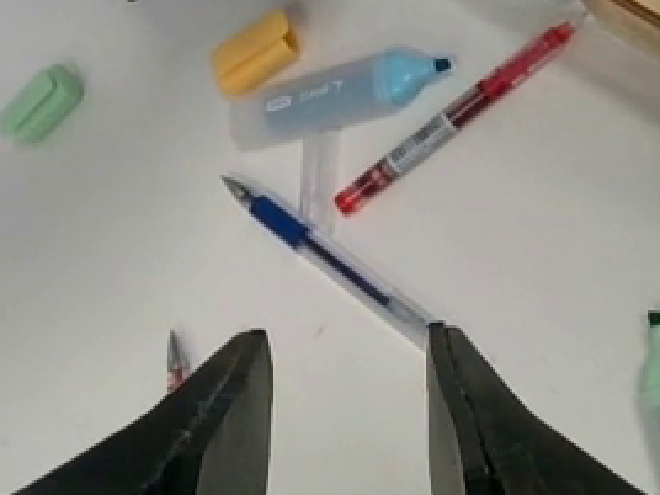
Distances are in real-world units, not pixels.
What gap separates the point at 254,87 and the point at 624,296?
0.618 feet

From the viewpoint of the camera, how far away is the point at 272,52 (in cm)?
41.7

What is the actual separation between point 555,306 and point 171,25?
0.238 m

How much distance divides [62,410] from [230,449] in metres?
0.369

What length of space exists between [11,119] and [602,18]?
29.8 cm

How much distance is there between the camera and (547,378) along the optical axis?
1.115 ft

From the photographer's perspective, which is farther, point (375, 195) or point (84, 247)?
point (84, 247)

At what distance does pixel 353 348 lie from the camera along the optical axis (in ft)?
1.259

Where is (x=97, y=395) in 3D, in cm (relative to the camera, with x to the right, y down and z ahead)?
(-10.6, 6.7, 45.1)

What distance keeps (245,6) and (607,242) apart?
0.675ft

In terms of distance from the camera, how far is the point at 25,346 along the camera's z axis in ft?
1.579

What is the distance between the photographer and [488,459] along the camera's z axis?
0.092 meters

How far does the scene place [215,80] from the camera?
0.428 meters

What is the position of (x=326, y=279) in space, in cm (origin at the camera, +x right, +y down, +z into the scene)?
(-0.1, 1.3, 39.7)

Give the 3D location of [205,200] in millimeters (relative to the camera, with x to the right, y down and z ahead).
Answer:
(-55, -21, 438)

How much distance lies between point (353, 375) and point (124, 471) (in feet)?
0.960

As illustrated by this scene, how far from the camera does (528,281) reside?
350 mm

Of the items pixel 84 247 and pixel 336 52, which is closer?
pixel 336 52

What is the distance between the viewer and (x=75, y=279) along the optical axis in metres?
0.472

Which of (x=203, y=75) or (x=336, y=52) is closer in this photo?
(x=336, y=52)

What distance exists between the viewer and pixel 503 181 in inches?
14.27
